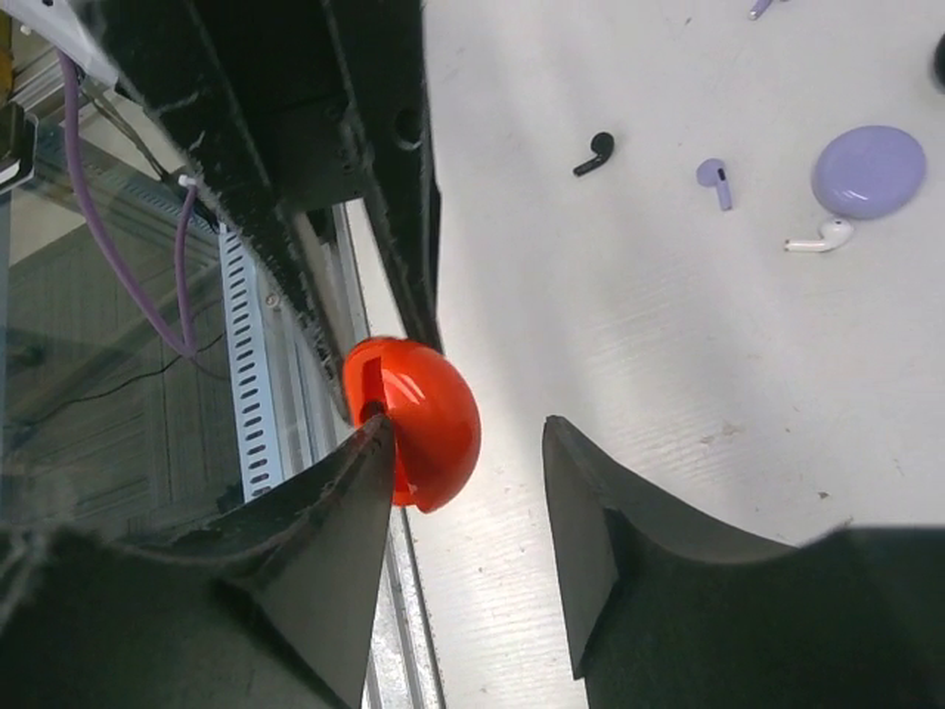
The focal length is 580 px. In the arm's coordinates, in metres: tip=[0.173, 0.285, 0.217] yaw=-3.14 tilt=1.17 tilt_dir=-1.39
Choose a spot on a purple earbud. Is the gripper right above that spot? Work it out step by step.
Purple earbud: at (710, 173)
Going straight down, the gripper lands at: (469, 426)
Error right in the picture ≈ 0.073 m
Error up in the picture ≈ 0.169 m
Picture right, in the arm's axes = (cos(yaw), sin(yaw)) = (cos(-3.14), sin(-3.14)) = (-1.000, -0.002)
Picture up, in the arm's axes = (-sin(yaw), cos(yaw)) = (0.002, -1.000)
Move = error right · picture right + error up · picture up = 0.073 · (-1.000, -0.002) + 0.169 · (0.002, -1.000) = (-0.073, -0.169) m
New position = tip + move = (0.173, 0.285) + (-0.073, -0.169) = (0.100, 0.116) m
Distance to move = √((-0.073)² + (-0.169)²) = 0.184 m
Lined up (within 0.02 m)? 0.184 ≥ 0.02, so no
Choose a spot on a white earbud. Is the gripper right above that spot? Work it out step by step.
White earbud: at (834, 229)
Going straight down, the gripper lands at: (469, 426)
Error right in the picture ≈ 0.131 m
Error up in the picture ≈ 0.123 m
Picture right, in the arm's axes = (cos(yaw), sin(yaw)) = (cos(-3.14), sin(-3.14)) = (-1.000, -0.002)
Picture up, in the arm's axes = (-sin(yaw), cos(yaw)) = (0.002, -1.000)
Move = error right · picture right + error up · picture up = 0.131 · (-1.000, -0.002) + 0.123 · (0.002, -1.000) = (-0.131, -0.123) m
New position = tip + move = (0.173, 0.285) + (-0.131, -0.123) = (0.042, 0.162) m
Distance to move = √((-0.131)² + (-0.123)²) = 0.180 m
Lined up (within 0.02 m)? 0.180 ≥ 0.02, so no
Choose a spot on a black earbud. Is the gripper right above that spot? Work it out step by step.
Black earbud: at (601, 144)
Going straight down, the gripper lands at: (469, 426)
Error right in the picture ≈ 0.011 m
Error up in the picture ≈ 0.205 m
Picture right, in the arm's axes = (cos(yaw), sin(yaw)) = (cos(-3.14), sin(-3.14)) = (-1.000, -0.002)
Picture up, in the arm's axes = (-sin(yaw), cos(yaw)) = (0.002, -1.000)
Move = error right · picture right + error up · picture up = 0.011 · (-1.000, -0.002) + 0.205 · (0.002, -1.000) = (-0.011, -0.205) m
New position = tip + move = (0.173, 0.285) + (-0.011, -0.205) = (0.162, 0.080) m
Distance to move = √((-0.011)² + (-0.205)²) = 0.205 m
Lined up (within 0.02 m)? 0.205 ≥ 0.02, so no
